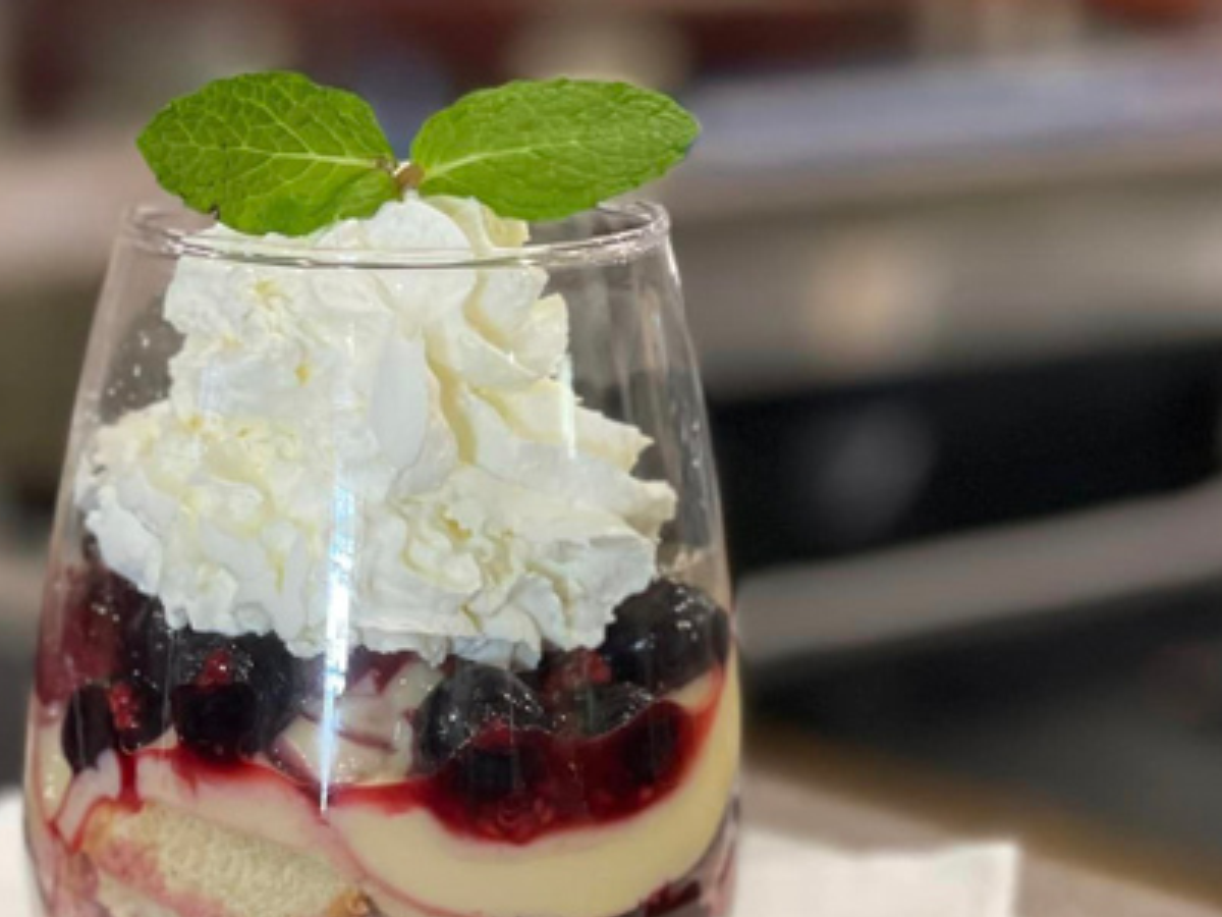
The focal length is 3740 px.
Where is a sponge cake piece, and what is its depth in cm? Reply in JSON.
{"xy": [233, 887], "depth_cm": 43.5}
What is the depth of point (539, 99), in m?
0.446
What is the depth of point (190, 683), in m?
0.435
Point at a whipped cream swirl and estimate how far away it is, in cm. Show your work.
Position in the image: (374, 453)
Edges: (105, 429), (673, 496)
Size in the image = √((673 - 105)² + (496 - 429)²) = 572 px
Physical size ≈ 6.6 cm
Depth = focal length × physical size / size in the image = 3740 × 6.6 / 572 = 43.2 cm
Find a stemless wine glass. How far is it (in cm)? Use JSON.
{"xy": [383, 686], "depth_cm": 43.0}
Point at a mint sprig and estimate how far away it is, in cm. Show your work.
Position in the image: (456, 151)
Edges: (145, 157), (695, 139)
Size in the image = √((695 - 145)² + (157 - 139)²) = 550 px
Physical size ≈ 6.5 cm
Depth = focal length × physical size / size in the image = 3740 × 6.5 / 550 = 44.2 cm
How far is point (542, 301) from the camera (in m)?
0.439
